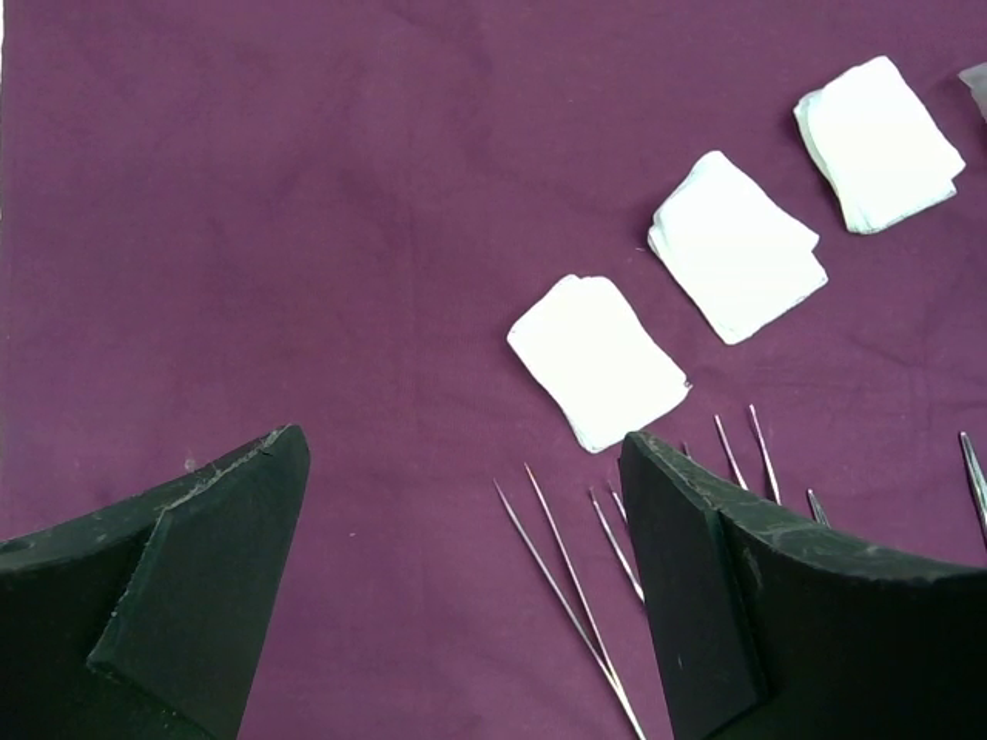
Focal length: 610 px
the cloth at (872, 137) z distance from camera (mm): 271
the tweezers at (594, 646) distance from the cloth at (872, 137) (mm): 260
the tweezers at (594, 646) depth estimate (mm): 265
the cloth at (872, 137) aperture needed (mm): 52
